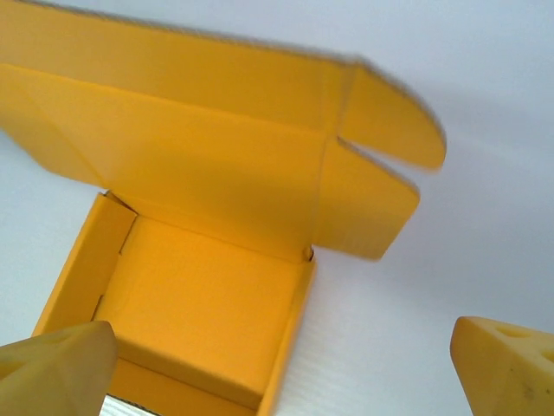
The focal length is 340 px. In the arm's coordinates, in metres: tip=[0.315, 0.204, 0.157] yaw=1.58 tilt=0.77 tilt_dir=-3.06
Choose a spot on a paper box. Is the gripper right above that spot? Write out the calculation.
Paper box: pixel (203, 308)
Spot straight below the gripper: (296, 324)
Error right in the image ≈ -0.064 m
Error up in the image ≈ 0.012 m
Image right, in the arm's axes = (cos(yaw), sin(yaw)) = (cos(1.58), sin(1.58)) = (-0.009, 1.000)
Image up, in the arm's axes = (-sin(yaw), cos(yaw)) = (-1.000, -0.009)
Move = error right × image right + error up × image up = -0.064 × (-0.009, 1.000) + 0.012 × (-1.000, -0.009) = (-0.011, -0.064) m
New position = tip + move = (0.315, 0.204) + (-0.011, -0.064) = (0.304, 0.140) m
Length of the move = √((-0.011)² + (-0.064)²) = 0.065 m
Lined up (within 0.02 m)? 0.065 ≥ 0.02, so no
